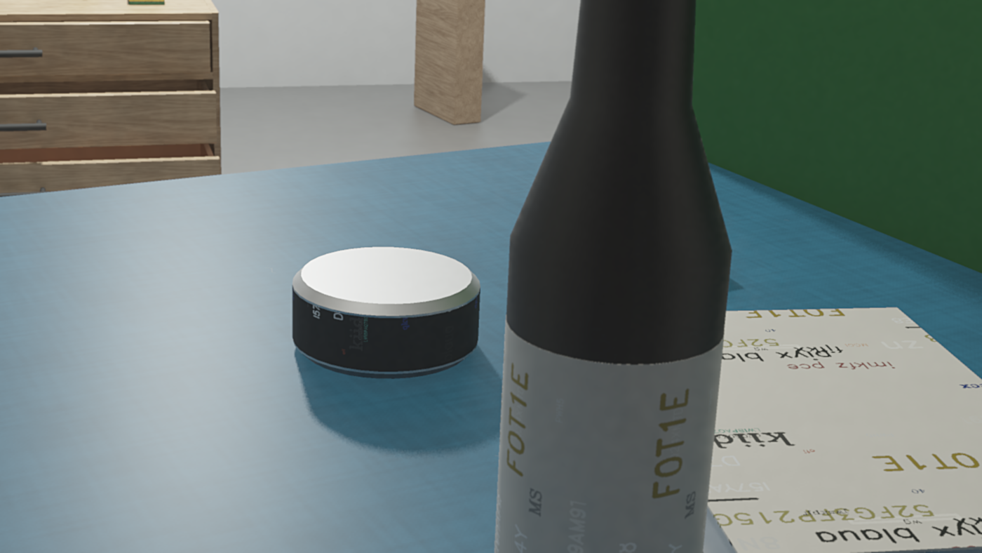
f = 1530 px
**Compared with the can seen at (x=386, y=312), is the point at (x=506, y=521) farther from the camera? Yes or no?**
No.

**8000 millimeters: is the point at (x=440, y=114) farther than that from the camera? Yes or no?**
No.

**If I'm looking through this camera, how far away is the point at (x=567, y=34)?**
About 4282 millimeters from the camera.

**distance camera the point at (x=626, y=414)**
The depth is 397 millimeters.

**dist the can seen at (x=386, y=312) to the point at (x=246, y=156)?**
That's roughly 2821 millimeters.

**the depth at the point at (x=874, y=95)?**
I'd say 894 millimeters.

